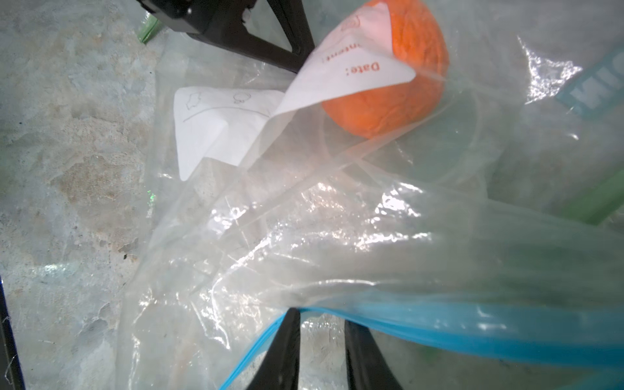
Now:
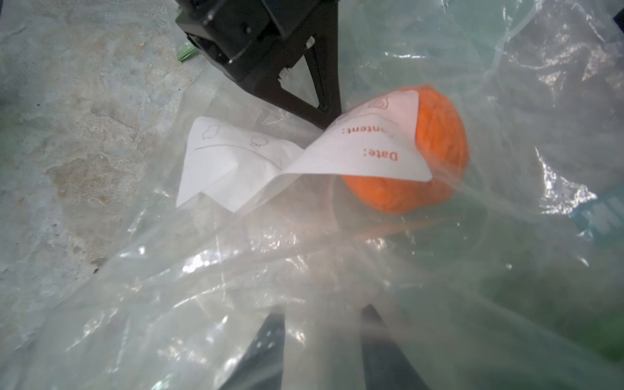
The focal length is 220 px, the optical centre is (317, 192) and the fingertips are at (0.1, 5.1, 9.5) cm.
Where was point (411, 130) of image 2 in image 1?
[387, 41]
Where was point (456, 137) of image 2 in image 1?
[433, 37]
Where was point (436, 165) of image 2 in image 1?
[417, 66]
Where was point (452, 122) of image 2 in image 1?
[427, 23]
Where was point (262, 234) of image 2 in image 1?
[267, 188]
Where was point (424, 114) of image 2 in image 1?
[397, 22]
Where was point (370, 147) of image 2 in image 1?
[351, 65]
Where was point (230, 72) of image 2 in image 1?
[192, 24]
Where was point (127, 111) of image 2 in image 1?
[107, 107]
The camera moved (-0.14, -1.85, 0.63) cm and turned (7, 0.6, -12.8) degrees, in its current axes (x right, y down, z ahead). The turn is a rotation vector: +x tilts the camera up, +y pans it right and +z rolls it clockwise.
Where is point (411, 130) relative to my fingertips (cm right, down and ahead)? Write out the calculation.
In image 1: (387, 41)
Lens distortion: small, but non-square pixels can throw off triangulation
Estimated depth ~ 9.7 cm
Right of the camera = (x - centre x) * depth / focal length = (411 - 317) * 9.7 / 220 = 4.1 cm
Down from the camera = (y - centre y) * depth / focal length = (130 - 192) * 9.7 / 220 = -2.7 cm
From the fingertips = (right, down, depth) - fingertips = (4.1, -2.7, 9.7) - (0.1, 5.1, 9.5) = (4.0, -7.8, 0.2) cm
Would closing now pinch that exact spot? no
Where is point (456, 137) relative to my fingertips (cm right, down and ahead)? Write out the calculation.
In image 1: (433, 37)
Lens distortion: small, but non-square pixels can throw off triangulation
Estimated depth ~ 10.1 cm
Right of the camera = (x - centre x) * depth / focal length = (456 - 317) * 10.1 / 220 = 6.4 cm
Down from the camera = (y - centre y) * depth / focal length = (137 - 192) * 10.1 / 220 = -2.5 cm
From the fingertips = (right, down, depth) - fingertips = (6.4, -2.5, 10.1) - (0.1, 5.1, 9.5) = (6.3, -7.6, 0.6) cm
Would closing now pinch that exact spot? no
